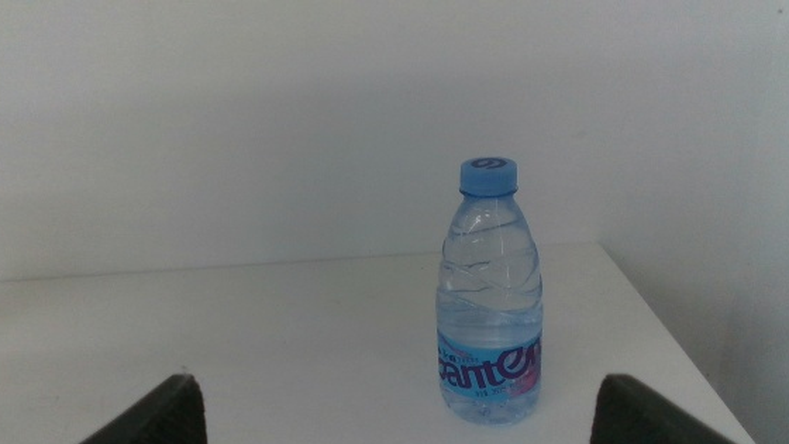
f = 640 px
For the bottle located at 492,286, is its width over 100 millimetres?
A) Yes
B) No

B

